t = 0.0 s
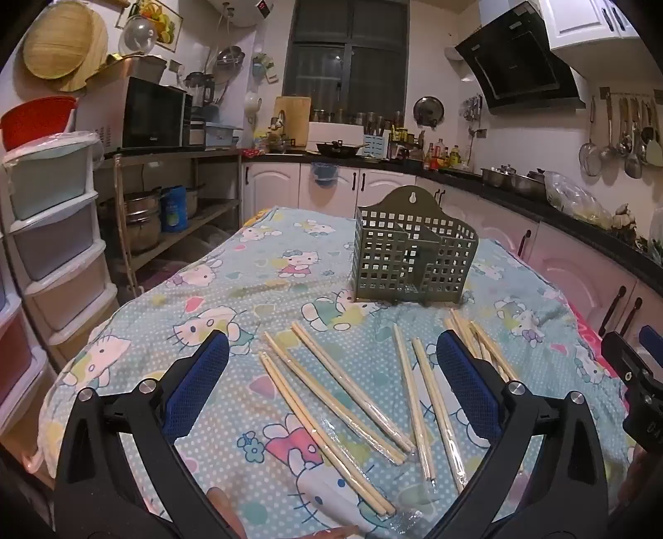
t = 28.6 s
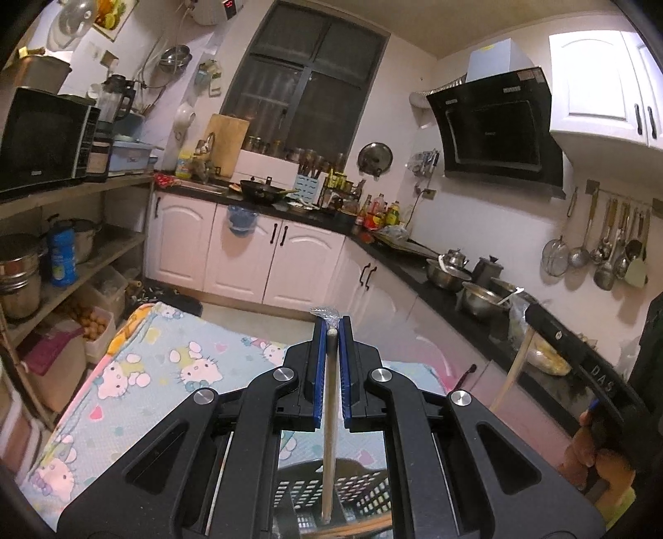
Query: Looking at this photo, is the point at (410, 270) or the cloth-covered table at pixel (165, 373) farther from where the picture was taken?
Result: the point at (410, 270)
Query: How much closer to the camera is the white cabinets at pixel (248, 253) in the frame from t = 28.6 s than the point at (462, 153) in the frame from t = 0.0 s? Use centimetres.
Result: 38 centimeters
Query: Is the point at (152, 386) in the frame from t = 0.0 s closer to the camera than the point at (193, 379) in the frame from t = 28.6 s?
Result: yep
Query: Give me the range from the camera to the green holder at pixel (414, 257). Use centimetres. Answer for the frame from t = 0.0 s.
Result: 35 centimeters
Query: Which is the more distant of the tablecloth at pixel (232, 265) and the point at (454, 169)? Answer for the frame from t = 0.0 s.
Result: the point at (454, 169)
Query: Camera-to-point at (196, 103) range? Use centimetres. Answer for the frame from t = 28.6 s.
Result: 150 centimeters
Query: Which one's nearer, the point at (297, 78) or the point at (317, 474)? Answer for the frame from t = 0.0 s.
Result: the point at (317, 474)
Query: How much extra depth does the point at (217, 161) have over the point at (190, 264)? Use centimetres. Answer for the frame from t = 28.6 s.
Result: 26 centimeters
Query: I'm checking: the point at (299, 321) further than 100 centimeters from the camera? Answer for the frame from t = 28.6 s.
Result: yep
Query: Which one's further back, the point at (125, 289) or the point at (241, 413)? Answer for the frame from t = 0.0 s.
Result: the point at (125, 289)
